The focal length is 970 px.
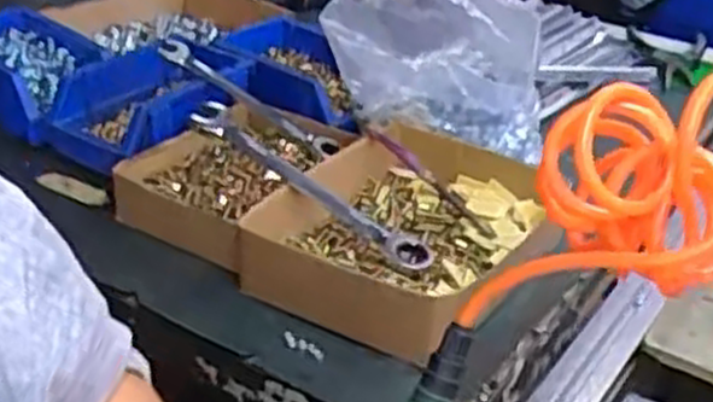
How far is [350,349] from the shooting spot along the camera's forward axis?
0.648 metres

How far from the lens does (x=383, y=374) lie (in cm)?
62.9

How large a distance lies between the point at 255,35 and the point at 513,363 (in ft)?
1.581

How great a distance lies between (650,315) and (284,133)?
334 mm

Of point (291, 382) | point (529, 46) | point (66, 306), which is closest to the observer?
point (66, 306)

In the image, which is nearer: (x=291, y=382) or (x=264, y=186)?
(x=291, y=382)

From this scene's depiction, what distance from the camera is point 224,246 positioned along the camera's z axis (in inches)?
27.74

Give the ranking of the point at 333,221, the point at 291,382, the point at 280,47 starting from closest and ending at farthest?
the point at 291,382 → the point at 333,221 → the point at 280,47

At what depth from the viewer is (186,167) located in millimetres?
795

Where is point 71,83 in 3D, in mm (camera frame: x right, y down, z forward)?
(-257, -106, 883)

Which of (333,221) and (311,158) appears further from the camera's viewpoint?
(311,158)

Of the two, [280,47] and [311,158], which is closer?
[311,158]

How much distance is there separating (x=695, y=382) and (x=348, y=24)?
1.313 feet

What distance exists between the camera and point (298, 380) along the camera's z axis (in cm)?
61.3

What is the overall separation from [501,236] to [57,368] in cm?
43.9

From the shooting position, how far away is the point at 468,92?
2.709 ft

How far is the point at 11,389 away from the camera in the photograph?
0.315 meters

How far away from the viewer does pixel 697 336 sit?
71.0 centimetres

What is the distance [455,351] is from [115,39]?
66.1cm

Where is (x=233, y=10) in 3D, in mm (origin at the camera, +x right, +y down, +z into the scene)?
(-137, -213, 1088)

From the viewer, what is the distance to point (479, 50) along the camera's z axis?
0.804 m

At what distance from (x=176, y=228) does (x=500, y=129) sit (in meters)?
0.280

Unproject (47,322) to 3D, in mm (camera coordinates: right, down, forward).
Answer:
(-106, 42, 336)
